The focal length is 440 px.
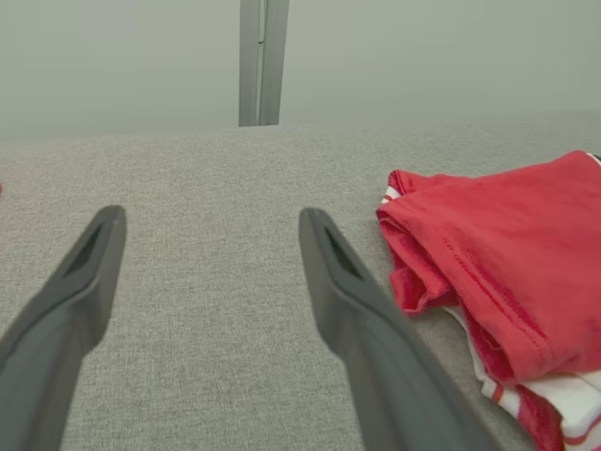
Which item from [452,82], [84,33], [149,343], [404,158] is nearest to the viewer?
[149,343]

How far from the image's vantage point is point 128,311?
239 mm

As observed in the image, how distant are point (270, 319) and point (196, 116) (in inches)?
23.53

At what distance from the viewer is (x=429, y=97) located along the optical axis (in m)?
0.876

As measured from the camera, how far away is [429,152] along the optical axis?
44.3 centimetres

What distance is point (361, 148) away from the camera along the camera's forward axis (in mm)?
445

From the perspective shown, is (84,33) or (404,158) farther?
(84,33)

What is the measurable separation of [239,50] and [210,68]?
0.190 ft

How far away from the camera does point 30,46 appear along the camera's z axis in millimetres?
609

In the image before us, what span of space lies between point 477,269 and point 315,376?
10.3cm

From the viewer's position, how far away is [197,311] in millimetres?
247

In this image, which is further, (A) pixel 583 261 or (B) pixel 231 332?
(A) pixel 583 261

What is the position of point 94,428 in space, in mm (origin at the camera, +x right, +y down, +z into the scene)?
(-95, 96, 189)

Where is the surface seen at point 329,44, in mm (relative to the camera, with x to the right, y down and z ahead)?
(50, -314, 758)

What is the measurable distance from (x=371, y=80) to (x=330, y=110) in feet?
0.287

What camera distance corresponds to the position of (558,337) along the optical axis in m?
0.219

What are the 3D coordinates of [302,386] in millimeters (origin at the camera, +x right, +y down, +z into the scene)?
(0, 80, 224)

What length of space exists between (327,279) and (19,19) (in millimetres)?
742

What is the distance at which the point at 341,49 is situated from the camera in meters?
0.771

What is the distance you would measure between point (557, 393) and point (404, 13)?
0.702 metres

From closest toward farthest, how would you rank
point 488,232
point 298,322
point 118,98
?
point 298,322, point 488,232, point 118,98

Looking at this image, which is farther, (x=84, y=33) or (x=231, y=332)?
(x=84, y=33)

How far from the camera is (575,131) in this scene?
533mm
